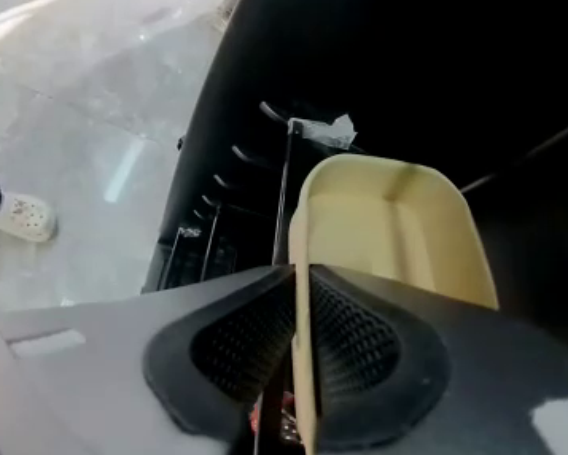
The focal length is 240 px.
How do the spot at pixel (174,155) and the spot at pixel (207,161) compare, which is closer to the camera?
Answer:
the spot at pixel (207,161)
Which is the more distant of the spot at pixel (268,112) and the spot at pixel (131,101)?
Answer:
the spot at pixel (131,101)
Of the two, the spot at pixel (107,180) and the spot at pixel (193,67), which is closest to the camera?
Answer:
the spot at pixel (107,180)
how far away is the spot at pixel (94,198) from the camera in this shot
Measure in millimeters.
Answer:
approx. 627 millimeters
How far is the spot at pixel (268,112) from the spot at pixel (107,180)? Measure in millimeters.
Answer:
approx. 715 millimeters
Give me the direct distance from the spot at pixel (193,67) to the spot at pixel (207,161). Measure in millimeters.
Answer:
approx. 931 millimeters
